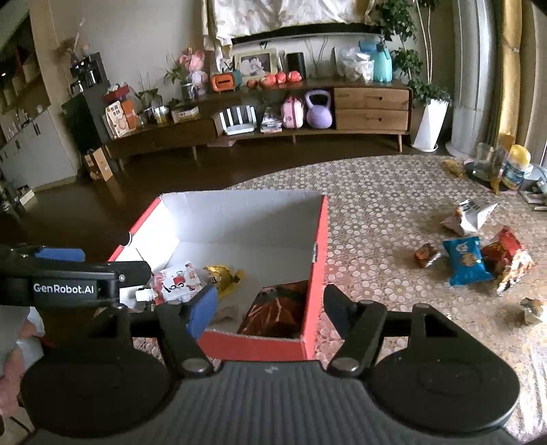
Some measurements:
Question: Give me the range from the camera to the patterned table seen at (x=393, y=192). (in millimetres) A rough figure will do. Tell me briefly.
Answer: 489 mm or so.

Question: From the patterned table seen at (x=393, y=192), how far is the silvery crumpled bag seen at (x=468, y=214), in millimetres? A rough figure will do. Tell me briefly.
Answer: Approximately 170 mm.

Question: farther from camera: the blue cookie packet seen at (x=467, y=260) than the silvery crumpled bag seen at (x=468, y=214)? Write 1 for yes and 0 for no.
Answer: 0

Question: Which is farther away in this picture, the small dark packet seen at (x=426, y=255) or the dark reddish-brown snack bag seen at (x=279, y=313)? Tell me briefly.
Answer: The small dark packet sits farther back.

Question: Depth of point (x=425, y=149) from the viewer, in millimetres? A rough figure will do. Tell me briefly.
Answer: Around 1539 mm.

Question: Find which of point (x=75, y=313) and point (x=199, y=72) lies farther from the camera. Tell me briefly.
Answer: It's point (x=199, y=72).

